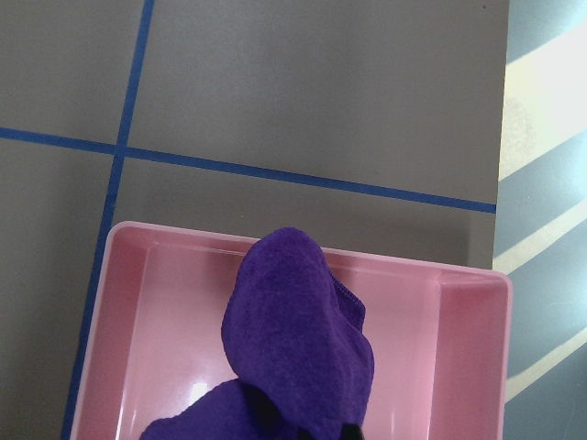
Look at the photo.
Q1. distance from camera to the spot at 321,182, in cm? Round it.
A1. 44

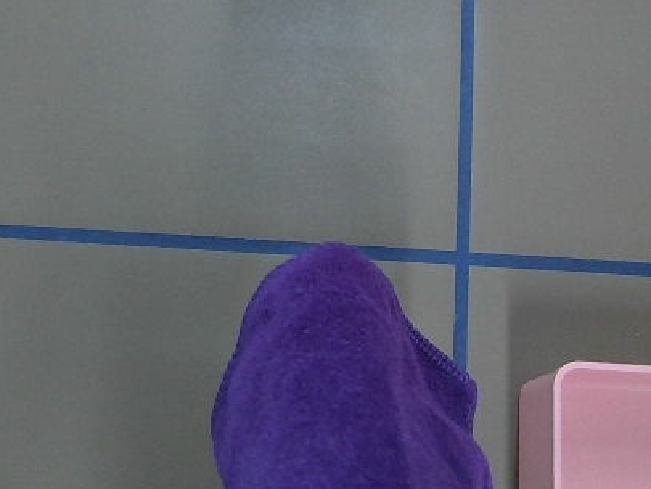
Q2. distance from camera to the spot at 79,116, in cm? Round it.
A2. 55

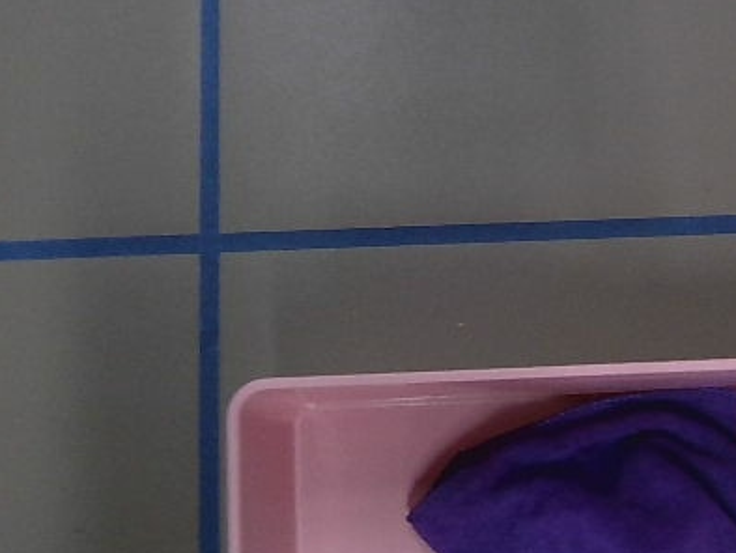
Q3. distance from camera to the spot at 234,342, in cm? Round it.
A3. 47

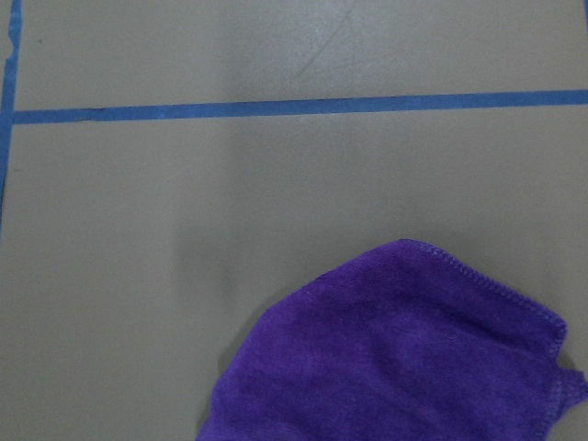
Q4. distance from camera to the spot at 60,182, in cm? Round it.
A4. 29

